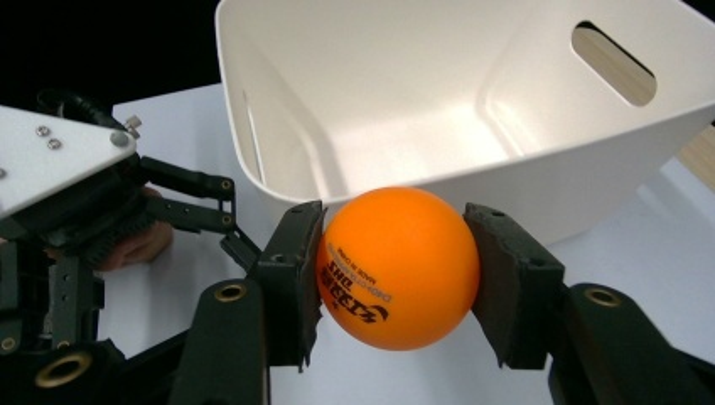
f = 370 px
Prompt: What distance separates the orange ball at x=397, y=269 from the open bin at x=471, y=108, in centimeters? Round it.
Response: 34

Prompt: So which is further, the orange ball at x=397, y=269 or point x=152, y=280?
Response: point x=152, y=280

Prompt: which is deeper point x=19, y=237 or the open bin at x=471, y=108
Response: open bin at x=471, y=108

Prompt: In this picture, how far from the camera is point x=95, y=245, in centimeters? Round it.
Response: 20

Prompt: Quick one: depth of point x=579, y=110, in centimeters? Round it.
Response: 29

